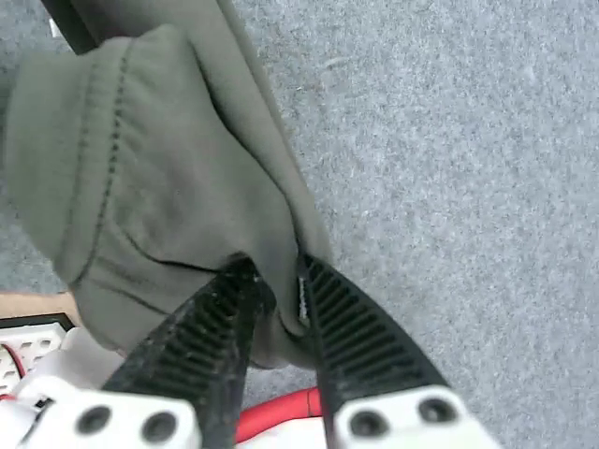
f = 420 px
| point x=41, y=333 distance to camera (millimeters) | 246 |
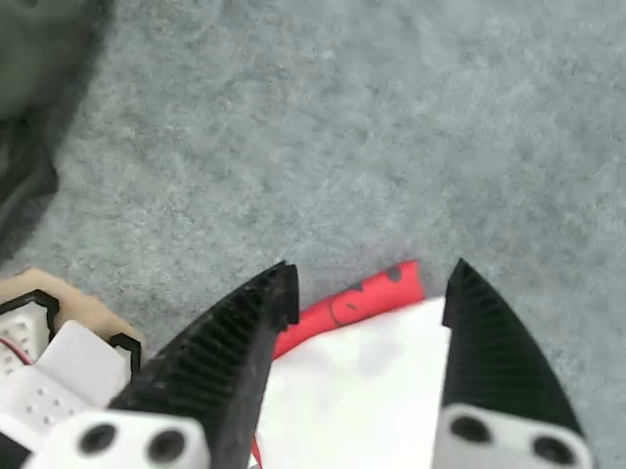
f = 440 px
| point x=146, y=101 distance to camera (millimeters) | 230 |
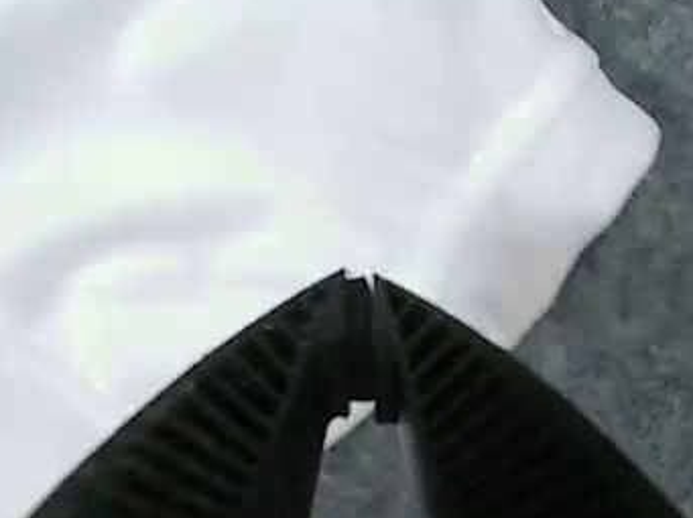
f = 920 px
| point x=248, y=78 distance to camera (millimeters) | 189 |
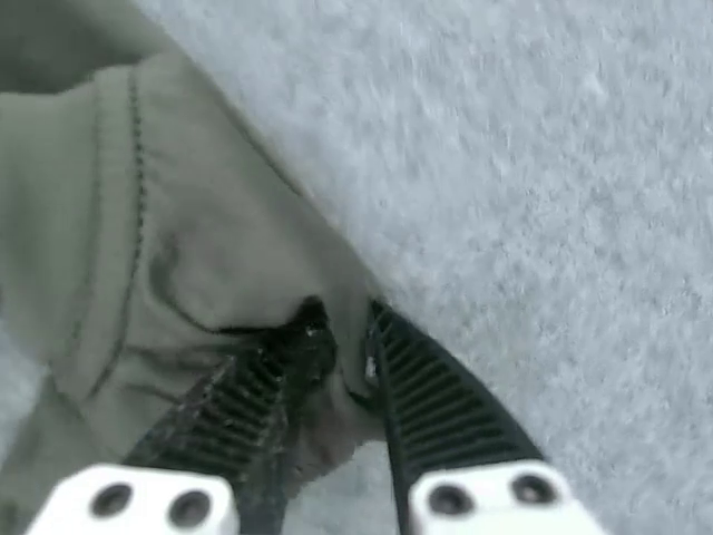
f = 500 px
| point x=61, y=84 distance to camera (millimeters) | 165 |
